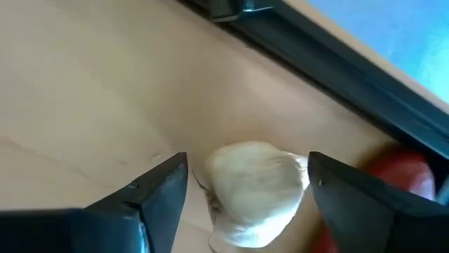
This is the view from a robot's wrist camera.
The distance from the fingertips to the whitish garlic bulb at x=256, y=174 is 1 cm.
